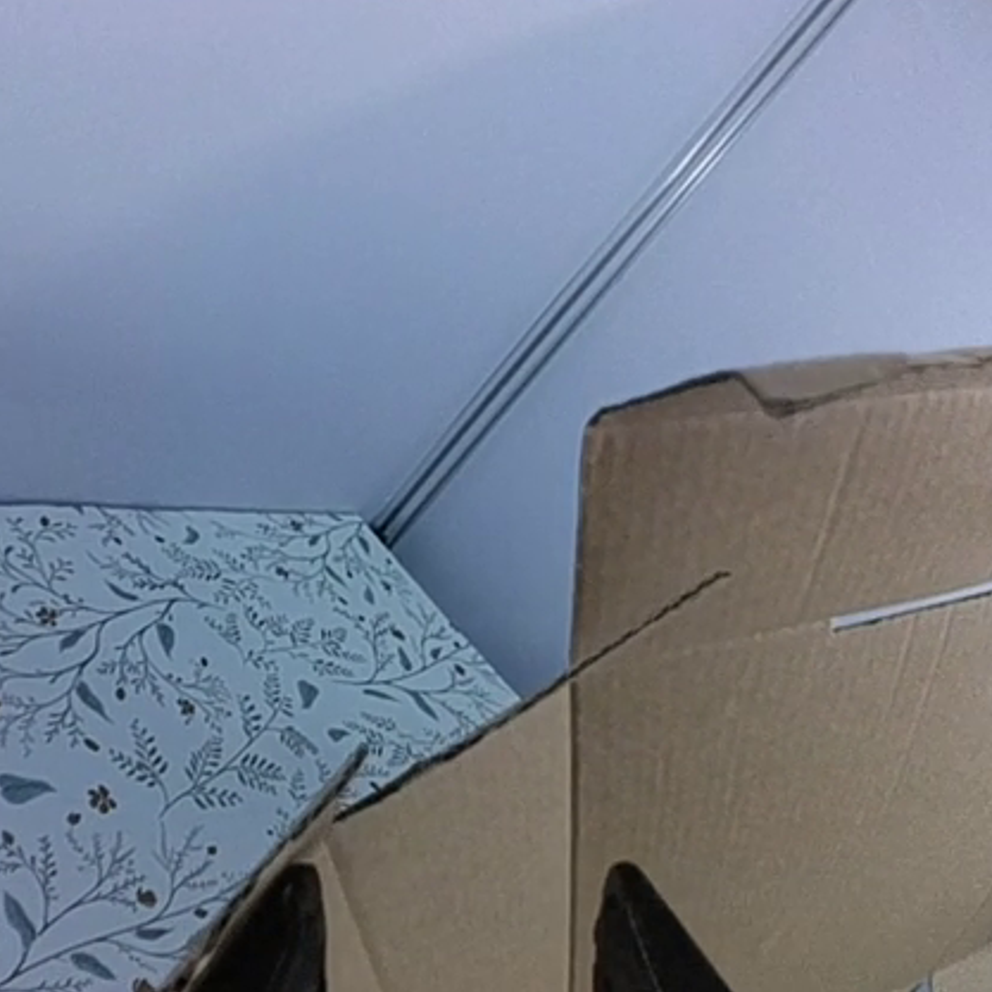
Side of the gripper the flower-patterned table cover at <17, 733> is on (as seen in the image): left
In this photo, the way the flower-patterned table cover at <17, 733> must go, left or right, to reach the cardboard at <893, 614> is right.
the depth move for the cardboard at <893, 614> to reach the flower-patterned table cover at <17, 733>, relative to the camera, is farther
